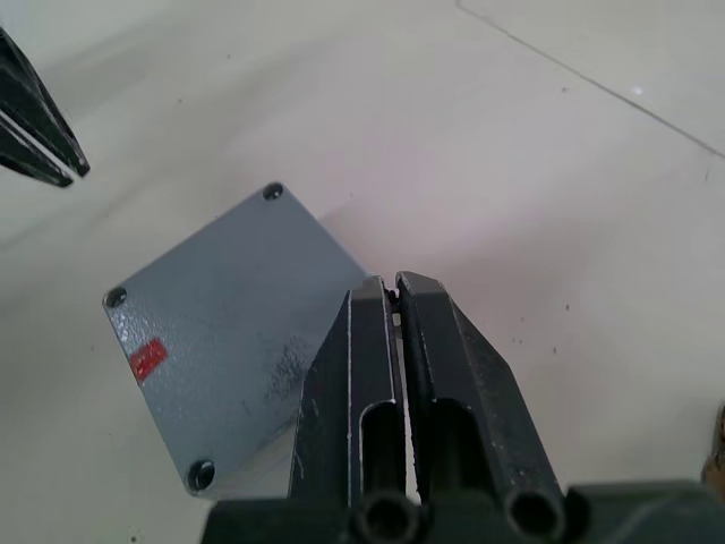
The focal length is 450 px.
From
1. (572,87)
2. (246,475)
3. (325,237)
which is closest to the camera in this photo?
(246,475)

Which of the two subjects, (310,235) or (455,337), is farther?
(310,235)

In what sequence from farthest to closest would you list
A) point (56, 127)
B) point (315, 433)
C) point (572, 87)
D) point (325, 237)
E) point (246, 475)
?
1. point (572, 87)
2. point (56, 127)
3. point (325, 237)
4. point (246, 475)
5. point (315, 433)

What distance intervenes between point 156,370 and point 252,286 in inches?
1.31

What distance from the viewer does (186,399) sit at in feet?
0.367

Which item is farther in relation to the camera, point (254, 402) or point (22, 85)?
point (22, 85)

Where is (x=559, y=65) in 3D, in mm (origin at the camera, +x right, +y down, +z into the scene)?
(109, -114, 242)

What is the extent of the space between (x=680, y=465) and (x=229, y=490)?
0.132 m

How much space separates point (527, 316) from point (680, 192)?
9.1cm

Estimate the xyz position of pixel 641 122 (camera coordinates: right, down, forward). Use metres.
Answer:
(0.134, -0.071, 0.210)

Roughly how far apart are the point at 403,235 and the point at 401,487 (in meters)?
0.142

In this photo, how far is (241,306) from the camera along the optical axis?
0.123m

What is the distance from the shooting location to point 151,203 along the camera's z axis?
238mm

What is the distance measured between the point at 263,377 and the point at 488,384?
0.063 meters

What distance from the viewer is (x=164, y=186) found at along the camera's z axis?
0.243 meters

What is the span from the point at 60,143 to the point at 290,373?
0.435 ft

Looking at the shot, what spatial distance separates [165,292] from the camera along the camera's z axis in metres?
0.132

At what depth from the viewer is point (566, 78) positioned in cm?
23.6

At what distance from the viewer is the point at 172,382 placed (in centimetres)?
11.5

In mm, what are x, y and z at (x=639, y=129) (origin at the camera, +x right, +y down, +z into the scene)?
(132, -67, 208)

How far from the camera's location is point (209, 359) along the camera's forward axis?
11.7cm

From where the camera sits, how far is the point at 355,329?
8.5 centimetres

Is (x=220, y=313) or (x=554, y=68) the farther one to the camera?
(x=554, y=68)
